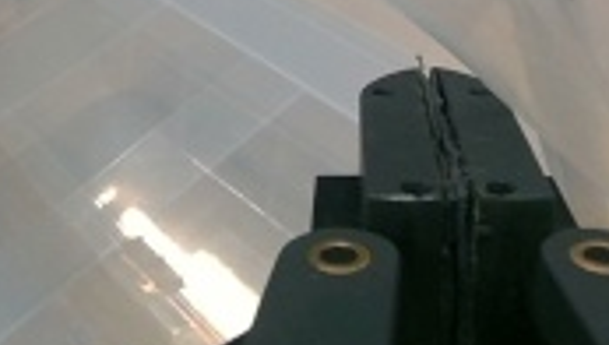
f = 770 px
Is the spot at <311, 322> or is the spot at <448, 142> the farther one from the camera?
The spot at <448, 142>.
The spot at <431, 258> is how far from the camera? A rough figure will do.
0.08 m.
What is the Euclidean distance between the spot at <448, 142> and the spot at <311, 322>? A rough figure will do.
0.04 m.
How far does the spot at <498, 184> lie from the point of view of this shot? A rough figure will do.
0.08 m.
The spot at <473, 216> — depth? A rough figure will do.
0.08 m.
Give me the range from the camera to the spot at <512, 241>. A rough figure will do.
0.08 m.
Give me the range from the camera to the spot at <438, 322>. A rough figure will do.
0.08 m.
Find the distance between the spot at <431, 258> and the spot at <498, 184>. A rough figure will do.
0.01 m.
